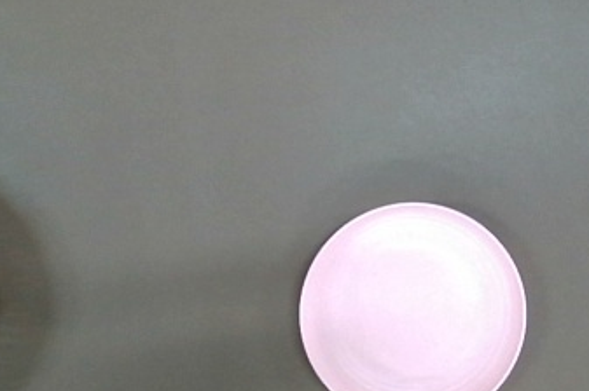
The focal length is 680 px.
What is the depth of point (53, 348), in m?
0.620
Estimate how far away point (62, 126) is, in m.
0.609
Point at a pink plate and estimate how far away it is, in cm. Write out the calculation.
Pixel: (411, 294)
Edges: (301, 314), (525, 314)
Apparent size = 525 − 301 = 224 px
Real size ≈ 19.4 cm
Depth = focal length × real size / apparent size = 680 × 19.4 / 224 = 58.9 cm
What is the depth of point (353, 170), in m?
0.605
